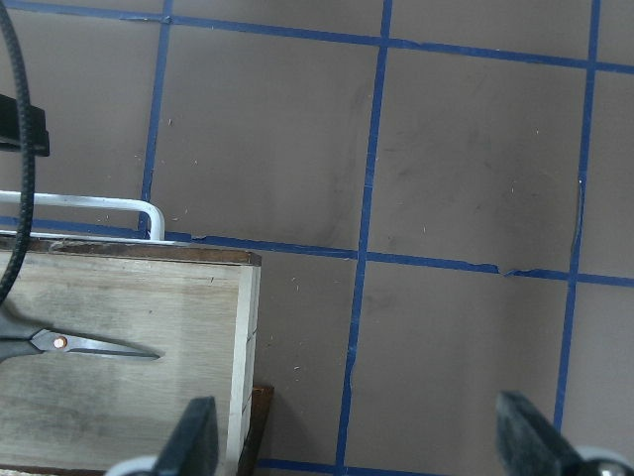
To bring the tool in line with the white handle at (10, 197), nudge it left.
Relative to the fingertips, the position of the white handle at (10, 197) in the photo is higher.
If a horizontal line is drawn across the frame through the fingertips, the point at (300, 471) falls below it.
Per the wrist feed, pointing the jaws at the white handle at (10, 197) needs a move up.
